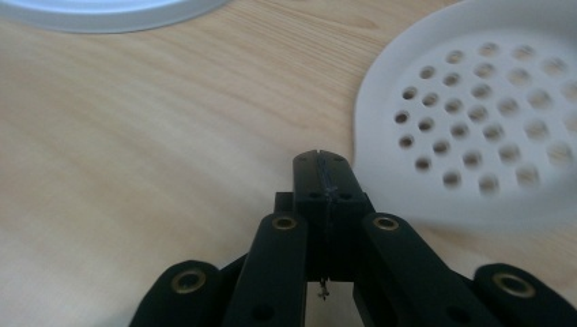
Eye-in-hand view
Which is further into the scene, point (350, 304) or point (198, 180)?
point (198, 180)
Which is at a greater distance from the camera, point (237, 89) or point (359, 235)?
point (237, 89)
Along the viewing direction, how far away is point (281, 117)? I need it in millimetres. A rough figure will do.
149
Taking depth into account, what's the distance between point (350, 304) and point (359, 235)? I need it in millimetres. A rough figure will do.
31
please estimate depth for point (410, 145)
I need it in millimetres. A rough figure will do.
140
What depth would a depth sensor at the camera report for point (478, 175)? I need it in millimetres. A rough figure will do.
138
Q: distance between point (478, 175) and point (281, 117)? I need it in millimetres. A rough figure will do.
98
